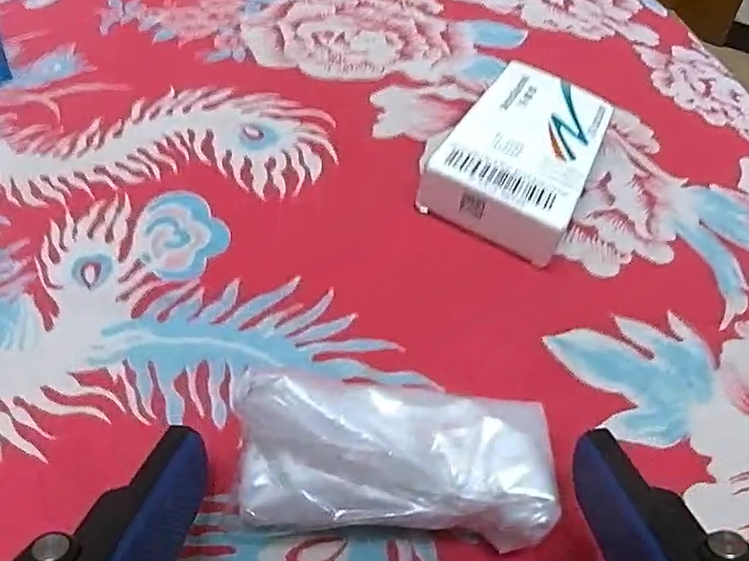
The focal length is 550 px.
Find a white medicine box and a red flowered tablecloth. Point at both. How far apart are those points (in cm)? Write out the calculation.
White medicine box: at (514, 161), depth ≈ 17.8 cm
Red flowered tablecloth: at (365, 268), depth ≈ 16.8 cm
Difference across the image ≈ 6.1 cm
Depth difference = 17.8 − 16.8 = 1.0 cm
Straight-line distance = √(difference across the image² + depth difference²) = √(6.1² + 1.0²) = 6.2 cm
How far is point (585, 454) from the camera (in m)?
0.112
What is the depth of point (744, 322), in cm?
17.4
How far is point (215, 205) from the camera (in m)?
0.177
